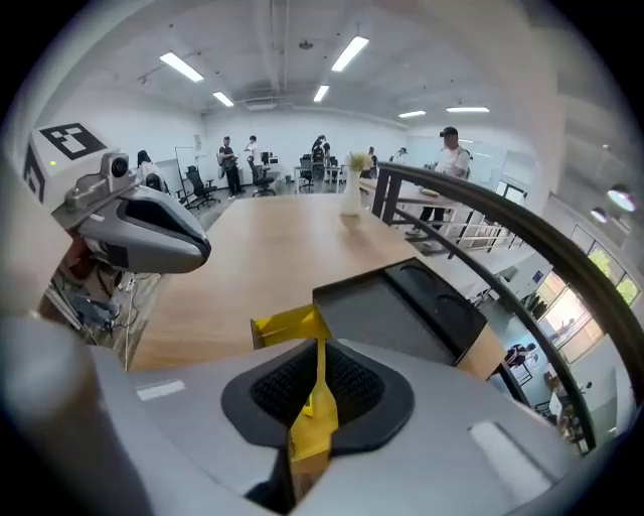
[request] which is deeper the spot at [340, 197] or the box at [392, 316]
Format: JSON
[reply] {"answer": "spot at [340, 197]"}
[request] Looking at this photo, what's the depth of the spot at [190, 237]? Report lengths in mm. A rough figure will do. Format: JSON
[reply] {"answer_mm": 104}
[request] Which sits closer to the camera, the spot at [354, 207] or the spot at [316, 199], in this frame? Format: JSON
[reply] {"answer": "spot at [354, 207]"}
[request] Range to the spot at [418, 309]? Report lengths in mm. A rough figure will do. Format: JSON
[reply] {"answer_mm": 222}
[request] Can you tell how far the spot at [298, 337] is from the camera? Report lengths in mm. A rough figure will do. Format: JSON
[reply] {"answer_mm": 257}
[request] Can you estimate how far the spot at [234, 269] is from the box at [392, 316]? Report lengths in mm. A rough figure will do. Format: JSON
[reply] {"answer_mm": 400}
[request] Tell me the distance between the camera and the spot at [234, 269]. Report lengths in mm. A rough figure will do. Format: JSON
[reply] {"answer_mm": 393}
